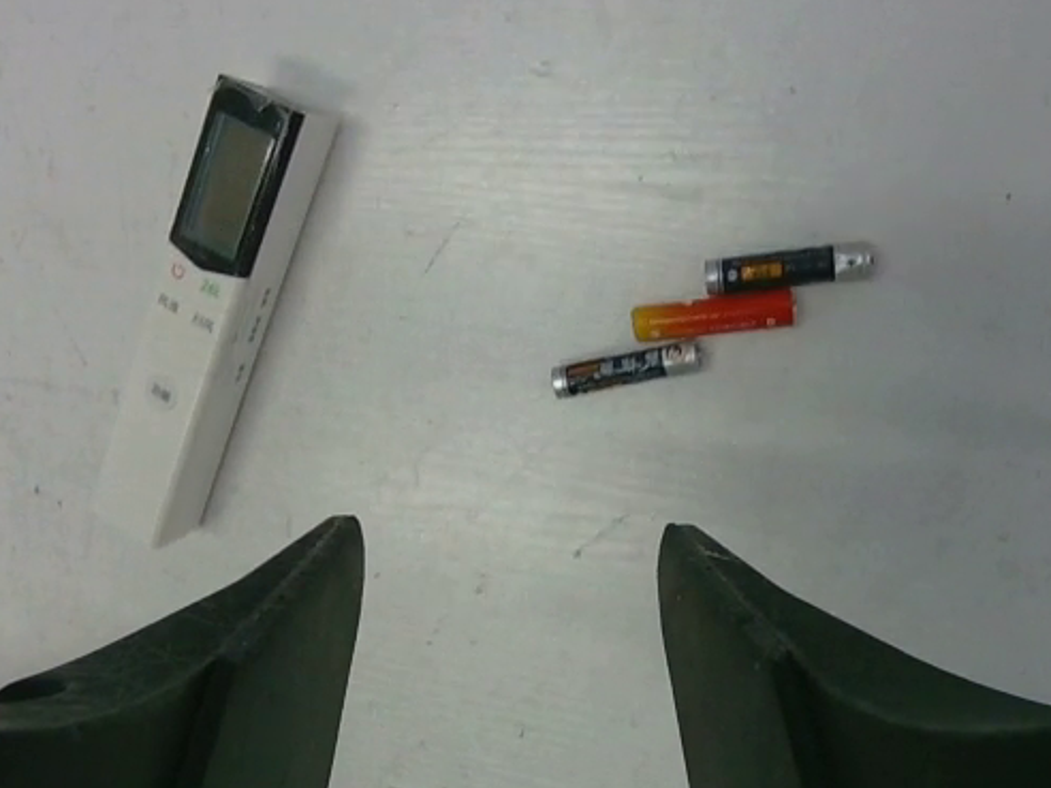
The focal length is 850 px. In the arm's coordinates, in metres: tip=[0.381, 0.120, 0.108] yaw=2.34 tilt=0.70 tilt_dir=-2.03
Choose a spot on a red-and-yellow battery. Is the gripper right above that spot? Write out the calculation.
Red-and-yellow battery: at (772, 308)
Going straight down, the gripper lands at: (613, 422)
Gap right in the image ≈ 0.043 m
Gap up in the image ≈ 0.035 m
Image right, in the arm's axes = (cos(yaw), sin(yaw)) = (cos(2.34), sin(2.34)) = (-0.696, 0.718)
Image up, in the arm's axes = (-sin(yaw), cos(yaw)) = (-0.718, -0.696)
Move = gap right × image right + gap up × image up = 0.043 × (-0.696, 0.718) + 0.035 × (-0.718, -0.696) = (-0.055, 0.007) m
New position = tip + move = (0.381, 0.120) + (-0.055, 0.007) = (0.326, 0.127) m
Length of the move = √((-0.055)² + 0.007²) = 0.055 m
Lined up (within 0.02 m)? 0.055 ≥ 0.02, so no
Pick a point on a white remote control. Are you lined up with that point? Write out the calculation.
White remote control: at (263, 146)
Going straight down, the gripper lands at: (613, 422)
Gap right in the image ≈ -0.097 m
Gap up in the image ≈ 0.078 m
Image right, in the arm's axes = (cos(yaw), sin(yaw)) = (cos(2.34), sin(2.34)) = (-0.696, 0.718)
Image up, in the arm's axes = (-sin(yaw), cos(yaw)) = (-0.718, -0.696)
Move = gap right × image right + gap up × image up = -0.097 × (-0.696, 0.718) + 0.078 × (-0.718, -0.696) = (0.012, -0.124) m
New position = tip + move = (0.381, 0.120) + (0.012, -0.124) = (0.393, -0.004) m
Length of the move = √(0.012² + (-0.124)²) = 0.125 m
Lined up (within 0.02 m)? 0.125 ≥ 0.02, so no
